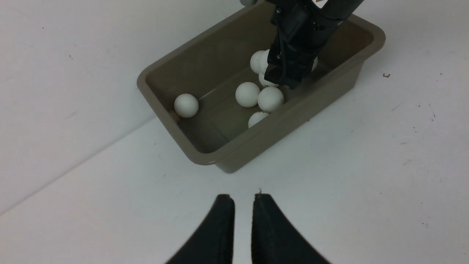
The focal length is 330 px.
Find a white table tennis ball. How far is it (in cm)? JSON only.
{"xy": [186, 103], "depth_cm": 52.5}
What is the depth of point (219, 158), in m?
0.375
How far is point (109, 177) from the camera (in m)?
0.520
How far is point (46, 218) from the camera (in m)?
0.501
